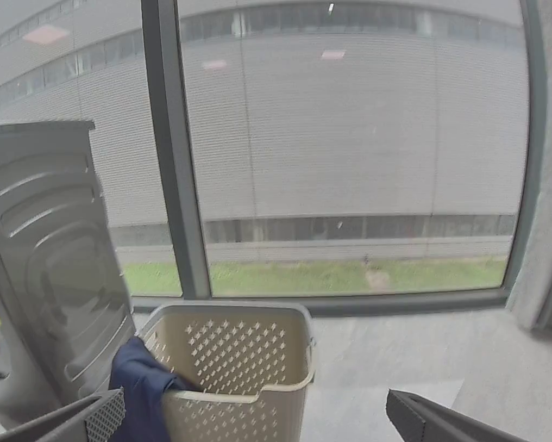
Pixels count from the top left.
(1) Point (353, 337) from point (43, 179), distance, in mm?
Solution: About 1111 mm.
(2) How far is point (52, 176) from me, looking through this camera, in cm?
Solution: About 51.5 cm.
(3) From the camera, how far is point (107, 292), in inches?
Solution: About 27.3 in.
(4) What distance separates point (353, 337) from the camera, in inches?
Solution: About 40.3 in.
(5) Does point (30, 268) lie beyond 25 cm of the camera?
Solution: Yes.
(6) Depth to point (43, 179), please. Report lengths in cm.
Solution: About 48.8 cm.
